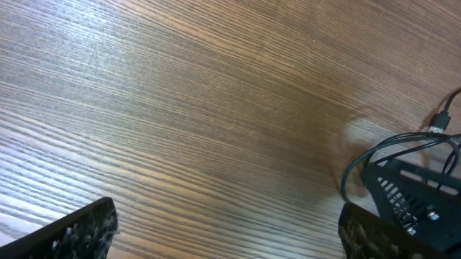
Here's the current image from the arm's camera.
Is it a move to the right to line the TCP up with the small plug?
Yes.
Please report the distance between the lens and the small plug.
About 278mm.
